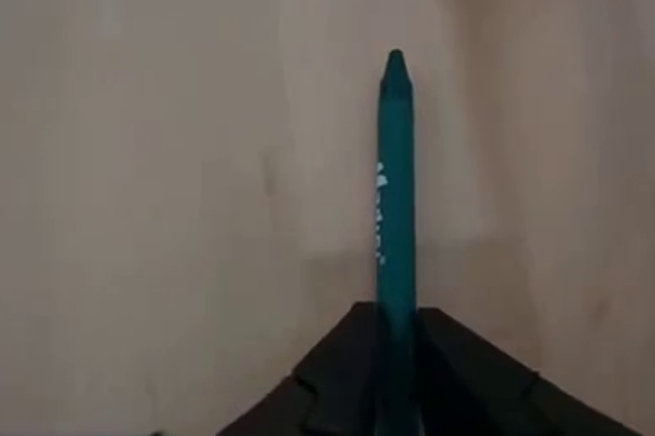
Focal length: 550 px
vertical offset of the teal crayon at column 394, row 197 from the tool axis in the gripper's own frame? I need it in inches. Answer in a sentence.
The up/down move of the end effector in its own frame that lines it up with the teal crayon at column 394, row 197 is 1.0 in up.
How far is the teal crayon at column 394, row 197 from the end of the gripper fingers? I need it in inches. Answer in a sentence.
The teal crayon is located 1.1 in from the end effector's fingertips.
